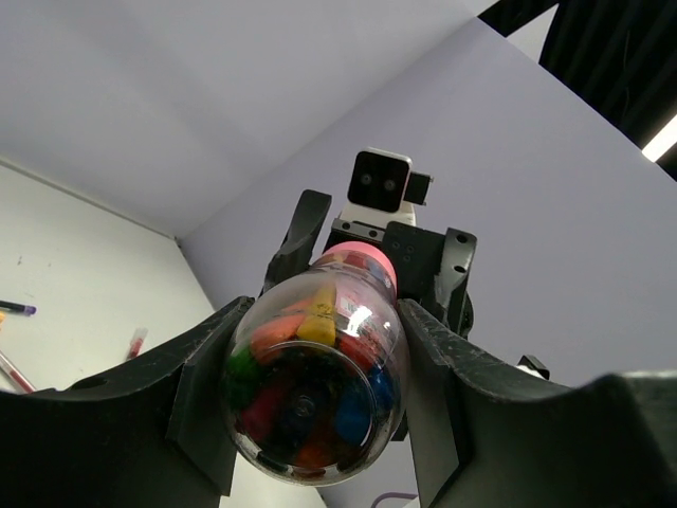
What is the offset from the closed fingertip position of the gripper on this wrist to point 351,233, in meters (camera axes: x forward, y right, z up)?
(0.142, 0.013, 0.035)

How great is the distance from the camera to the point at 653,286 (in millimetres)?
778

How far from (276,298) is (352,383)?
0.105 feet

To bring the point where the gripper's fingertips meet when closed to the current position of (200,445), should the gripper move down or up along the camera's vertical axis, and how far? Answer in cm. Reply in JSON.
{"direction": "down", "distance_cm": 2.6}

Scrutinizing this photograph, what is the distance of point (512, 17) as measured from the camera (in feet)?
6.032

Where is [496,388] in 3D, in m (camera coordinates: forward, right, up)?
(0.067, 0.025, -0.021)

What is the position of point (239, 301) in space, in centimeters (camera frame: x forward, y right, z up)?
(13.9, -3.4, -1.4)

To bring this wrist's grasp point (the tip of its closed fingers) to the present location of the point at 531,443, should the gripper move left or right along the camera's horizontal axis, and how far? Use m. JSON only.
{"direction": "right", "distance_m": 0.029}

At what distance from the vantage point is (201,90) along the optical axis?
74.2cm

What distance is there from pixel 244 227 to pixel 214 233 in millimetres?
85

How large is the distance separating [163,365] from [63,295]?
1.791ft

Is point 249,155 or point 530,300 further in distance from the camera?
point 249,155

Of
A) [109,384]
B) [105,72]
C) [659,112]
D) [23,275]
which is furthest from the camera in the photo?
[659,112]

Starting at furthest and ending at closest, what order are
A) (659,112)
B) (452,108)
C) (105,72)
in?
(659,112) → (452,108) → (105,72)

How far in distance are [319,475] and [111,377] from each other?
51 millimetres

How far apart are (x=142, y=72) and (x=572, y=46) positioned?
227.1 centimetres

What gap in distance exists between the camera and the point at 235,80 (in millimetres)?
768

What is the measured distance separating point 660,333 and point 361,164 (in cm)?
75.9

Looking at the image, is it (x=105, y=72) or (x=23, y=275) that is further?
(x=105, y=72)

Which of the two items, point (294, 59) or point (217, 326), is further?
point (294, 59)

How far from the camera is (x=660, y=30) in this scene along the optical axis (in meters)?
1.948

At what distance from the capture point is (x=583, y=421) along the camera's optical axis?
40 mm

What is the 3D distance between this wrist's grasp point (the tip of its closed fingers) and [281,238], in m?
0.859

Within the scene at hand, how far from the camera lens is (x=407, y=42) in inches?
37.87

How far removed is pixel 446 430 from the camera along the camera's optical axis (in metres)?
0.078

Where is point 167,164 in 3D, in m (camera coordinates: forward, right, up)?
(0.836, -0.353, 0.194)

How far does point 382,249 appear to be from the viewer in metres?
0.279
